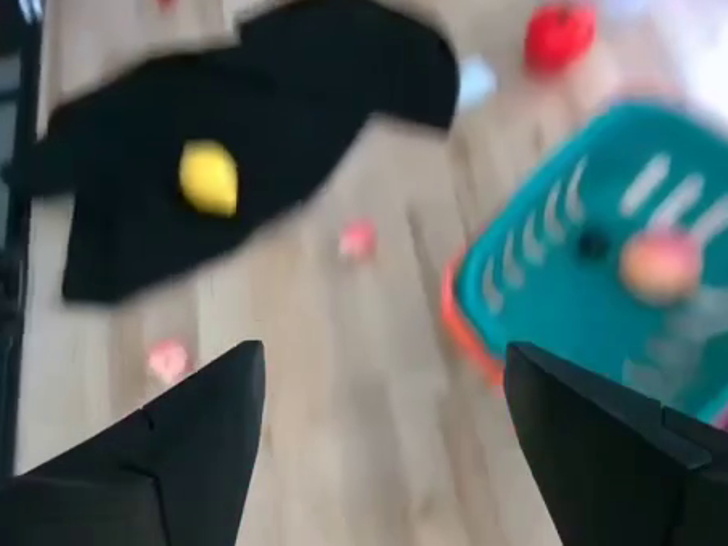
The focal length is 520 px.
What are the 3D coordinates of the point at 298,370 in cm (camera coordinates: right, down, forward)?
(-4.9, 7.2, 38.9)

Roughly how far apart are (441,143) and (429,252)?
105 mm

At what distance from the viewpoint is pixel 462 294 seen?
1.030 feet

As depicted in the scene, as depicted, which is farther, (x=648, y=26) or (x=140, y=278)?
(x=648, y=26)

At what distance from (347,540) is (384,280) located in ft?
0.614

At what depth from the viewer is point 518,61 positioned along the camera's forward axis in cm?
49.1

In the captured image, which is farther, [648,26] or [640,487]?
[648,26]

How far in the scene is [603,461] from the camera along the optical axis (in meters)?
0.075

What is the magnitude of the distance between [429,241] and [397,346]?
9.0cm

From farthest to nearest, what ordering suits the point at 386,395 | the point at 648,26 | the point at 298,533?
the point at 648,26 → the point at 386,395 → the point at 298,533

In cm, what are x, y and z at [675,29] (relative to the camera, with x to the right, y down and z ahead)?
(29.4, -23.0, 50.2)

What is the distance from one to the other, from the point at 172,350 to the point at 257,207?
133 millimetres

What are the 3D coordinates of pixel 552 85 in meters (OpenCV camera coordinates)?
(0.170, -0.170, 0.480)

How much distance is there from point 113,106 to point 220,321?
21.8cm

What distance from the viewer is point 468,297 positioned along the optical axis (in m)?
0.311

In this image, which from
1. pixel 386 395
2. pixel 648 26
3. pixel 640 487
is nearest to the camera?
pixel 640 487

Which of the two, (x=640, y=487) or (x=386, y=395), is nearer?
(x=640, y=487)

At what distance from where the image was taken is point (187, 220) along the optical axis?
422 mm

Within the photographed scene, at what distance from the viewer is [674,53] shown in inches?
19.33

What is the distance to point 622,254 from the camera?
0.398m

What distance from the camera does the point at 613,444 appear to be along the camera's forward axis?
73 mm

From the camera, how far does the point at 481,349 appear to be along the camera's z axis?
0.311m

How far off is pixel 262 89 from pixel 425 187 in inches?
6.52
